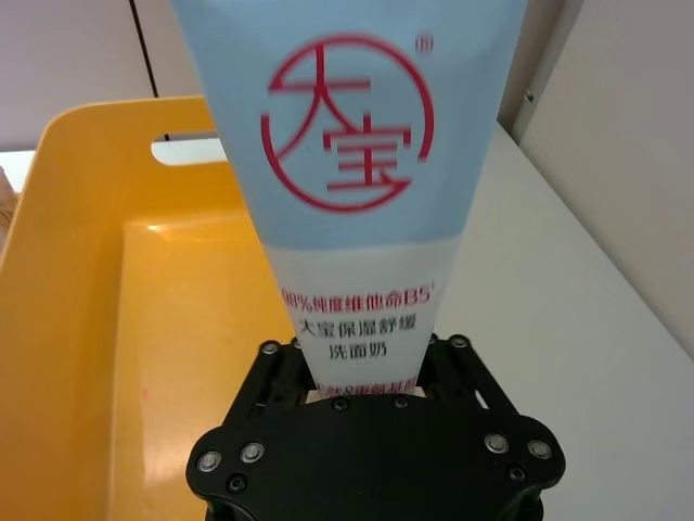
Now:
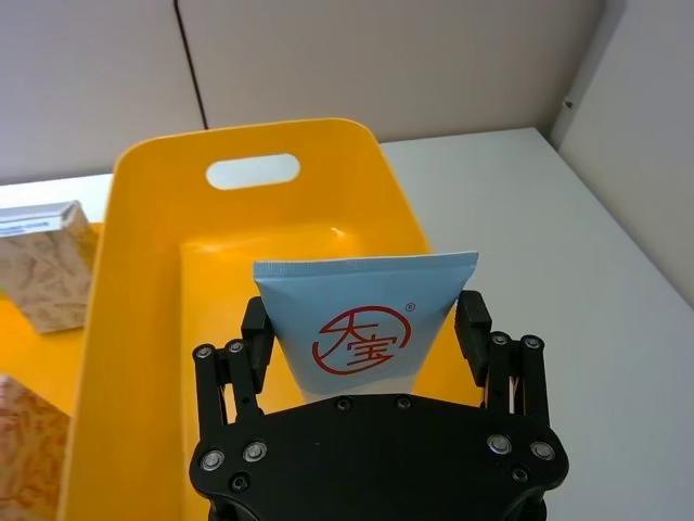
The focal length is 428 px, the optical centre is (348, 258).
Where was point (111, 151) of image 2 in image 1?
hidden
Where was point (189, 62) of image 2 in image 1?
[137, 31]
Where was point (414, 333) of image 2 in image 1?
moved
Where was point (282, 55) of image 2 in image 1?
hidden
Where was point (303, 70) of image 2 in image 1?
hidden
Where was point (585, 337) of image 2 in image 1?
[539, 326]
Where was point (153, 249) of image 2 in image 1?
[89, 225]
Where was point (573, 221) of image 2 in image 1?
[531, 213]
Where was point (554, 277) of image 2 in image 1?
[511, 266]
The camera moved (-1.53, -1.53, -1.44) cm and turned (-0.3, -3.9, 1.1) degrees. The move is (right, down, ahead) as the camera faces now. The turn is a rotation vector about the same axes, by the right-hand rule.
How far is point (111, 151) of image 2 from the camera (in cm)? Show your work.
In image 1: hidden, so can't triangulate
Depth ≈ 46.4 cm
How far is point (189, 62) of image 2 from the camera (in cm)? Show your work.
In image 1: (137, 31)
Lens distortion: small
Corrected for the turn = (137, 31) rotated by (0.3, 3.9, -1.1) degrees = (167, 39)
Shift in y = 39 − 62 = -23 px
Pixels from centre = 39 − 258 = -219 px
Depth = (focal length × move down − pixels from centre × move ahead) / shift = (428 × (-1.53) − (-219) × (-1.44)) / (-23) = (-654.84 − 315.36) / (-23) = -970.2 / (-23) = 42.2 cm
